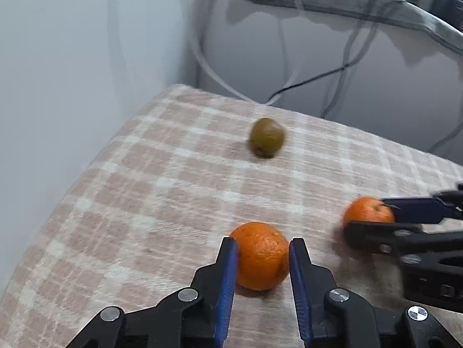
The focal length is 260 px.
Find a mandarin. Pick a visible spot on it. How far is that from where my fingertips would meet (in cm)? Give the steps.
Where the fingertips would meet: at (262, 246), depth: about 13.1 cm
Mandarin: at (261, 256), depth: about 12.3 cm
Ahead = object depth - fingertip depth = 12.3 - 13.1 = -0.8 cm
Right of the fingertips: about -0.1 cm
Down from the fingertips: about 0.3 cm
Distance = sqrt(ahead^2 + right^2 + down^2) = sqrt((-0.8)^2 + (-0.1)^2 + 0.3^2) = 0.9 cm
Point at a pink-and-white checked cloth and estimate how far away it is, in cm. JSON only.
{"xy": [121, 203], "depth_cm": 15.9}
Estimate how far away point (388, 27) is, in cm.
33.9
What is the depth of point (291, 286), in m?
0.14
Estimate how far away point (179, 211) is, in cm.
16.6
